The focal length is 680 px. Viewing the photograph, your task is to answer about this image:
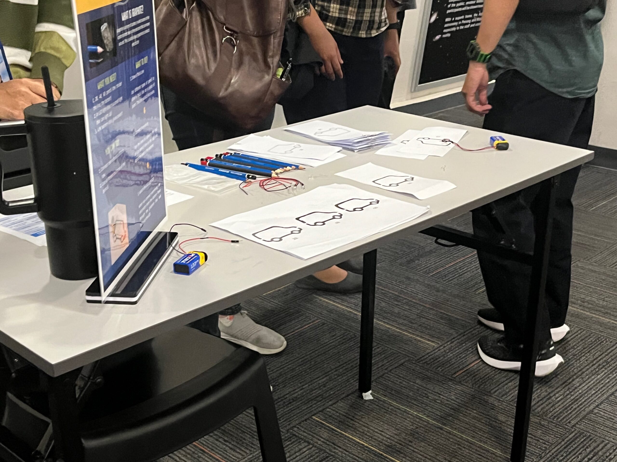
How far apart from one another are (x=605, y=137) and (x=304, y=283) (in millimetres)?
2253

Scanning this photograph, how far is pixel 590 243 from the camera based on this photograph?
112 inches

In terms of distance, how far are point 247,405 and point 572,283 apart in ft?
5.91

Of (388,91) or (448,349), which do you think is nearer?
(448,349)

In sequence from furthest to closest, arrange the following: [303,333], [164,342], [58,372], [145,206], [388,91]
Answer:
[388,91], [303,333], [164,342], [145,206], [58,372]

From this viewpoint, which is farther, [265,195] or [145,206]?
[265,195]

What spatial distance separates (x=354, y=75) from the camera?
7.55ft

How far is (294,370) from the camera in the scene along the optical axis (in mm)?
1978

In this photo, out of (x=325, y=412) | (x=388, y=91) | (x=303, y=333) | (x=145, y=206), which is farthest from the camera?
(x=388, y=91)

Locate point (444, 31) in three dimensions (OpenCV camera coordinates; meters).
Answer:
(0.90, -1.32, 4.47)

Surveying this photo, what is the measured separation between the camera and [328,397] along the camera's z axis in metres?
1.86

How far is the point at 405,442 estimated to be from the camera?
169cm

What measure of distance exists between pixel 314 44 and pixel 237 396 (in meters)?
1.41

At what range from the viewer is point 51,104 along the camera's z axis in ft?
2.79

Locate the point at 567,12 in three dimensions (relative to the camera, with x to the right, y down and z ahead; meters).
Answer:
(0.64, -0.54, 1.69)

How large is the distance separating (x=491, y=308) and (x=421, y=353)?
0.34 meters

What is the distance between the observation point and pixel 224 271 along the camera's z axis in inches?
38.0

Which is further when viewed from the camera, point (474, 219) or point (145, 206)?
point (474, 219)

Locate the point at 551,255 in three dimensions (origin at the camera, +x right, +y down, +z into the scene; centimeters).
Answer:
(70, 7, 195)

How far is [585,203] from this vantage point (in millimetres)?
3281

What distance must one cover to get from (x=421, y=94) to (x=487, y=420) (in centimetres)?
319

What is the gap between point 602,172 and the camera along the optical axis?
3.75 metres

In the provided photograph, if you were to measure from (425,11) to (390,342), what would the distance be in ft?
9.00
